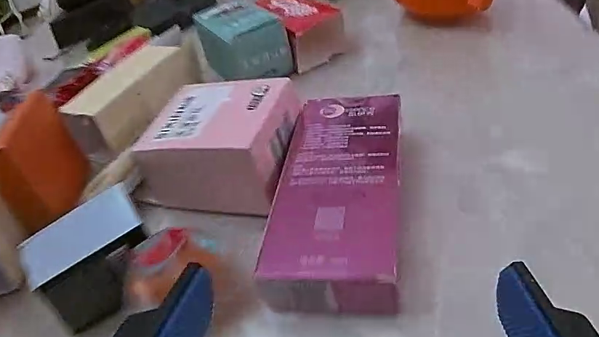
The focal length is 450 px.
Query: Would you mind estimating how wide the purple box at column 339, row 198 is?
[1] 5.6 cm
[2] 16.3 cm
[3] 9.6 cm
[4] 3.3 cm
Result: 1
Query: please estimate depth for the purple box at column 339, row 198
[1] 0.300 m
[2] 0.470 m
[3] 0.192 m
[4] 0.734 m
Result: 3
